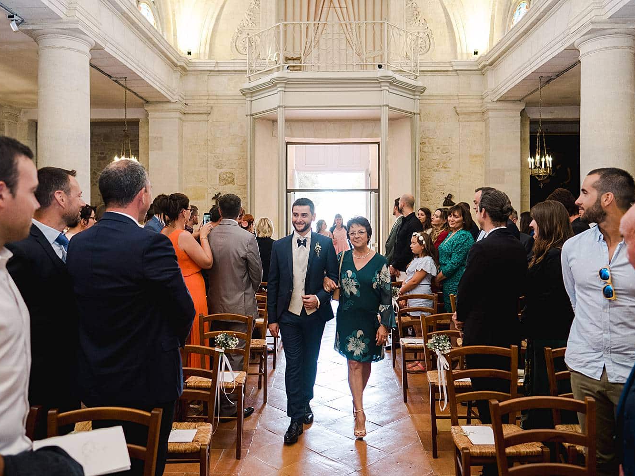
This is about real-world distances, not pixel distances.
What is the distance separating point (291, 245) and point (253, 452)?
5.01 ft

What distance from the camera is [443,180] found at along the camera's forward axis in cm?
1197

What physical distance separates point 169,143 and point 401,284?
6.30m

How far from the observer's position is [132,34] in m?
8.98

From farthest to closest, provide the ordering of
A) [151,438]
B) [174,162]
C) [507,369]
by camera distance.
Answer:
1. [174,162]
2. [507,369]
3. [151,438]

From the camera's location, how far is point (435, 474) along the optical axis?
357 cm

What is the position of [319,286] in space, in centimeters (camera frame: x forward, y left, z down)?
(425, -1, 38)

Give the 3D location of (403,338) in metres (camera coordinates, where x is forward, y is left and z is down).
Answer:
(5.75, -0.90, 1.04)

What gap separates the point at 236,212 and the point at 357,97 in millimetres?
6045

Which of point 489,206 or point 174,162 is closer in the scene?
point 489,206

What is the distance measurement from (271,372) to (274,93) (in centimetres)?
591

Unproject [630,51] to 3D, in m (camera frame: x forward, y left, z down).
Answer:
(7.08, -4.00, -2.39)

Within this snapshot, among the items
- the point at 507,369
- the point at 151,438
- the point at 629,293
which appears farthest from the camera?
the point at 507,369

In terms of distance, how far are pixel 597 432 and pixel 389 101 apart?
326 inches

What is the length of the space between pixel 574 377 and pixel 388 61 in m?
9.09

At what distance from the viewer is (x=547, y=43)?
855cm

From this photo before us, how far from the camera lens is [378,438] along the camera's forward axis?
419 cm

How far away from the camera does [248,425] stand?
4.47 meters

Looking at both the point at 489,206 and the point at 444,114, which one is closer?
the point at 489,206

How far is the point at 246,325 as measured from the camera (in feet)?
15.4

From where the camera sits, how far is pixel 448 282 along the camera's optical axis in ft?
18.9

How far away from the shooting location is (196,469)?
368 centimetres

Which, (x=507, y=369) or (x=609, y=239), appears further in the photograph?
(x=507, y=369)
